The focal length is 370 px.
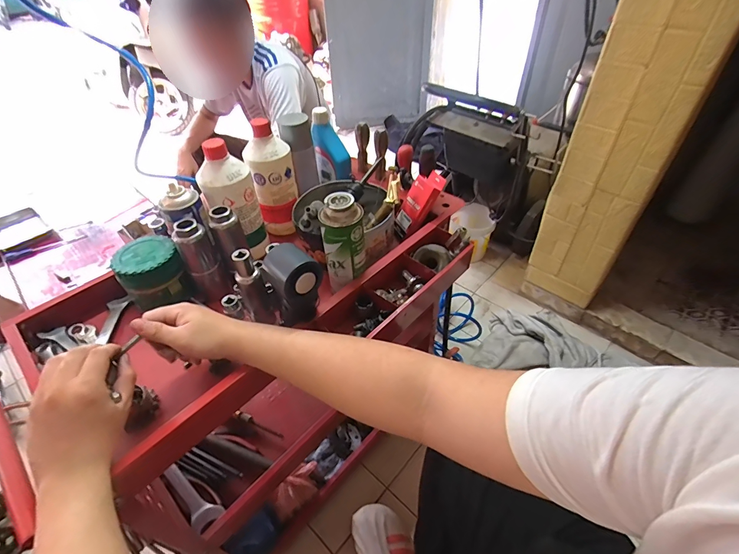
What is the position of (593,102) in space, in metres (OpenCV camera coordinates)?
(0.627, -0.488, 1.033)

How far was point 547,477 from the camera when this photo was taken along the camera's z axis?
0.887 ft

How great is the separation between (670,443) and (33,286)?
6.495 ft

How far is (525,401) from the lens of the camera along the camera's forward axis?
293 mm

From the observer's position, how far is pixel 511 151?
4.158ft

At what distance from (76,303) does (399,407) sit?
607 millimetres

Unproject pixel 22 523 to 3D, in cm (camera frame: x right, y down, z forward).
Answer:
(-34.2, 24.3, 36.3)

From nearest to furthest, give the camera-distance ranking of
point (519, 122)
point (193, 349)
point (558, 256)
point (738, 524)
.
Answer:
point (738, 524) → point (193, 349) → point (519, 122) → point (558, 256)

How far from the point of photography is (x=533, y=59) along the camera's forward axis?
86.66 inches

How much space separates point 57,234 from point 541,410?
7.175ft

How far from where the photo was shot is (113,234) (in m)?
1.681

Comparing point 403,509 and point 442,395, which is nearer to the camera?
point 442,395

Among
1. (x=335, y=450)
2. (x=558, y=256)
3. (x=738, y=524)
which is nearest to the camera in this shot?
(x=738, y=524)

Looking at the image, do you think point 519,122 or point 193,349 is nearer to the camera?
point 193,349

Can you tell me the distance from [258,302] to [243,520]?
40.7cm

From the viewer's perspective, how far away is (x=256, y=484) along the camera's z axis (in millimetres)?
680

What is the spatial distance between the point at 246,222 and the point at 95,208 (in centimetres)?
168.4

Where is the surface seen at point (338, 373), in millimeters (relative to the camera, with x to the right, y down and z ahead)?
(-35, 109, 413)

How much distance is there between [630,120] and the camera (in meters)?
1.008

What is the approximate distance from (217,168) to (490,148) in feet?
3.341

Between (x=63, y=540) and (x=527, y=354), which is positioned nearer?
(x=63, y=540)

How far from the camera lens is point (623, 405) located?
0.236 metres

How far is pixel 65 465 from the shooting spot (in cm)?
35.0
